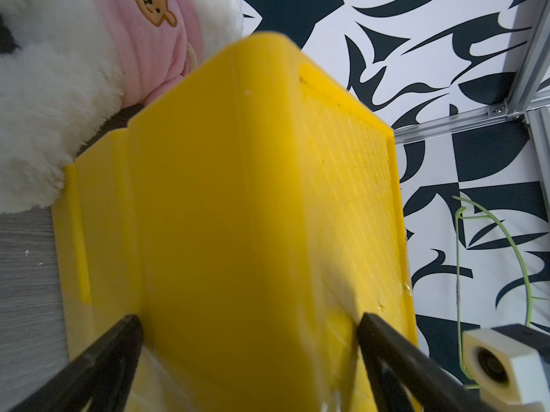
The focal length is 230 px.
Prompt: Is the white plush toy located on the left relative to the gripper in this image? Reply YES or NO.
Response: YES.

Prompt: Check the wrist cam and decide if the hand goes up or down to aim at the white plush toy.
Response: It has to go up to point at the white plush toy.

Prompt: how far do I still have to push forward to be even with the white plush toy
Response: Still 7.0 centimeters.

